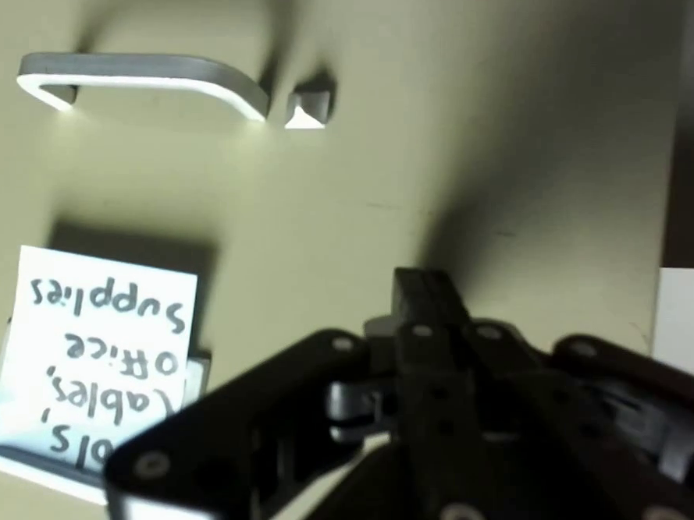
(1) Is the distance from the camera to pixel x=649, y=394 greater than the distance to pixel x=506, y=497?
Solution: Yes.
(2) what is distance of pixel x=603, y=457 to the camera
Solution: 8.6 centimeters.
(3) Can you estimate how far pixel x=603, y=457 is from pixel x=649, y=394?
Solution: 3.1 centimeters.
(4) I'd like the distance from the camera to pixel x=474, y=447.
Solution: 8.8 centimeters.
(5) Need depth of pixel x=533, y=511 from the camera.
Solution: 8.5 centimeters.
